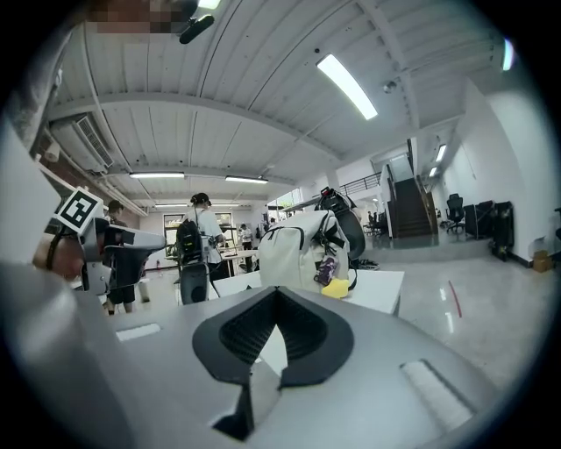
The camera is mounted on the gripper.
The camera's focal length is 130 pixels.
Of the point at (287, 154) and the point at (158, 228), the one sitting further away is the point at (158, 228).
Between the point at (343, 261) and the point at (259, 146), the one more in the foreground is the point at (343, 261).
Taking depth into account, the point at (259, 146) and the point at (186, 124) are 1.49 m apart.
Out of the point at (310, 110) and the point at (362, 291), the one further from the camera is the point at (310, 110).
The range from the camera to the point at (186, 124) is 1.56 m.
